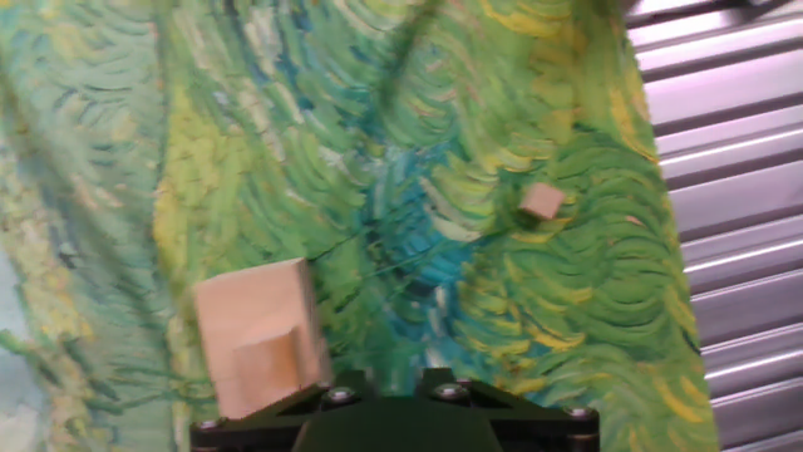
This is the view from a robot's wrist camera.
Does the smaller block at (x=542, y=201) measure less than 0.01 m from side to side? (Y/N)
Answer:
N
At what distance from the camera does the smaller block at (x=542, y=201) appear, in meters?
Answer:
approximately 0.390 m
